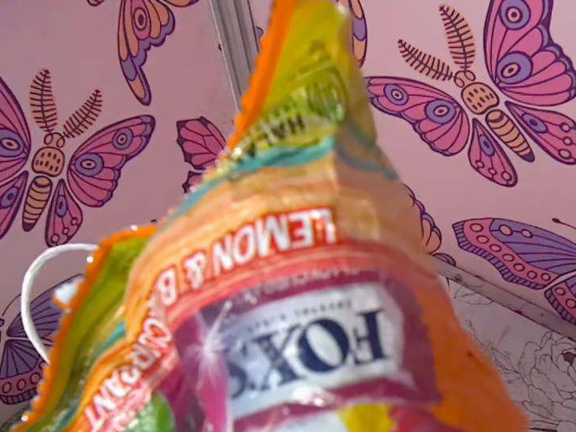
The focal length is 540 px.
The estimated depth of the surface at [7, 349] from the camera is 60.6 centimetres.
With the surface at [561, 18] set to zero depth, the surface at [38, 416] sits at -33.2 centimetres.
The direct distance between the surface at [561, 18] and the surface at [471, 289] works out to 29.5 centimetres.
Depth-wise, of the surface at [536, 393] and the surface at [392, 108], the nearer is the surface at [536, 393].
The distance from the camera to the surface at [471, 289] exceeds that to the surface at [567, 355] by 8.3 centimetres.
